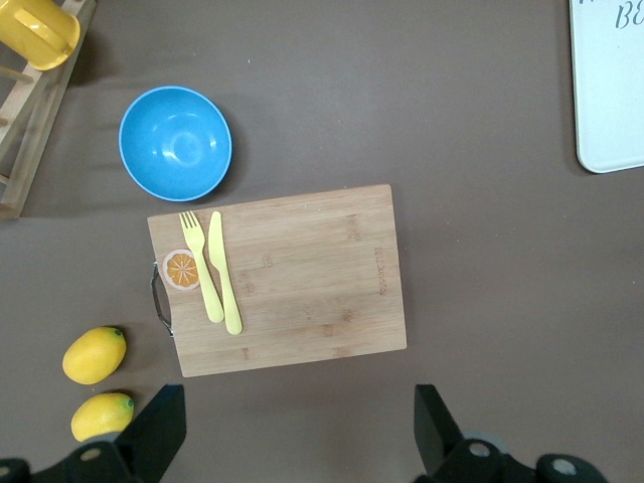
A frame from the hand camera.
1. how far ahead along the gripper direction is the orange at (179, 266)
roughly 36.5 cm
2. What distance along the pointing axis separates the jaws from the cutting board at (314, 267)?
roughly 37.2 cm
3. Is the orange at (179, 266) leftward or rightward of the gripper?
left
